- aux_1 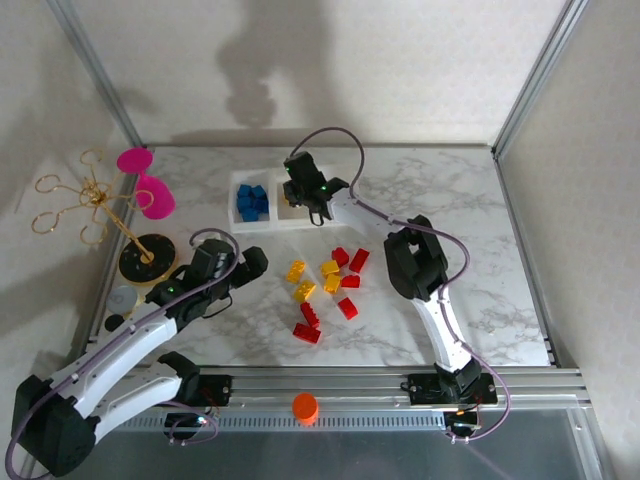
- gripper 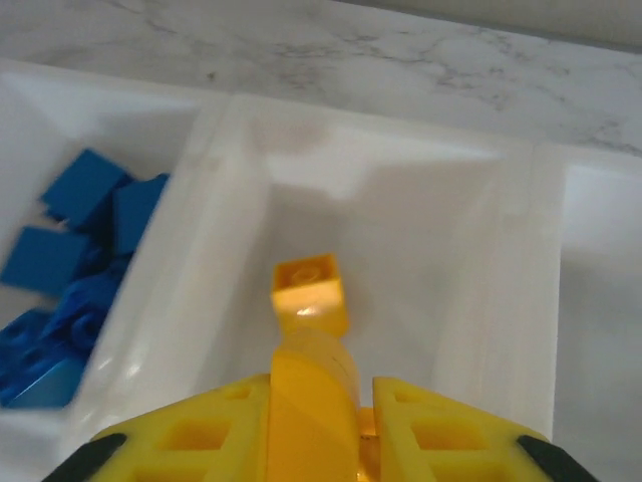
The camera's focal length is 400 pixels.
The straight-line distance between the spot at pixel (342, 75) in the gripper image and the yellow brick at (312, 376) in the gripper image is 23.1cm.
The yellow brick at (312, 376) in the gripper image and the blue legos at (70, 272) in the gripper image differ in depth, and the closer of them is the yellow brick.
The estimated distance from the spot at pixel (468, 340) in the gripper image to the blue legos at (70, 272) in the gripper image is 18.2cm.
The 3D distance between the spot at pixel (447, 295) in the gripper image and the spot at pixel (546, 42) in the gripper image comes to 19.3cm.
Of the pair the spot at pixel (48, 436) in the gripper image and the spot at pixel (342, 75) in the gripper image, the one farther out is the spot at pixel (342, 75) in the gripper image.
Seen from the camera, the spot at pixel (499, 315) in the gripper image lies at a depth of 12.4cm.
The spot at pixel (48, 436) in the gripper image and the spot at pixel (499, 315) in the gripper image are 20.0cm apart.
